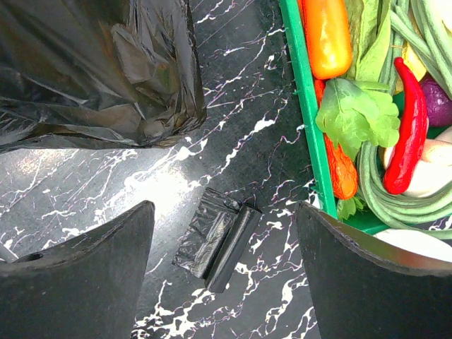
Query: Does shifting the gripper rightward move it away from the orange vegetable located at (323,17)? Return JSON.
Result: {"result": false}
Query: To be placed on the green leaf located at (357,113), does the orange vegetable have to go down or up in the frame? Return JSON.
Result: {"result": "down"}
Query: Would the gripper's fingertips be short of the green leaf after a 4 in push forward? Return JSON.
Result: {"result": true}
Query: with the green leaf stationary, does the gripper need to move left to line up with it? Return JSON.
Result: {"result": false}
